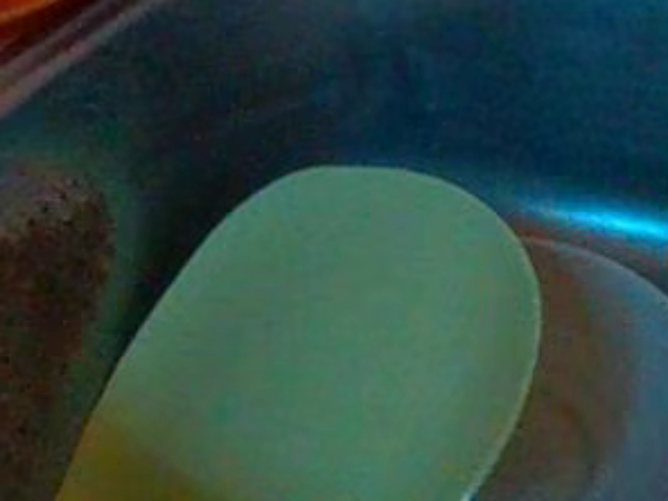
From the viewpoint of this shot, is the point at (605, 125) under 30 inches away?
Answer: yes
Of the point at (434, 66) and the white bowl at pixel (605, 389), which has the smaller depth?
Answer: white bowl at pixel (605, 389)
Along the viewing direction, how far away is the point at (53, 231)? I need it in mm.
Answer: 86
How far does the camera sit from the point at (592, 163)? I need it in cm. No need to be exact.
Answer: 47
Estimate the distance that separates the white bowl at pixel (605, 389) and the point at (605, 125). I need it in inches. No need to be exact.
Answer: 6
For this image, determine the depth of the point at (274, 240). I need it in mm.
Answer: 423
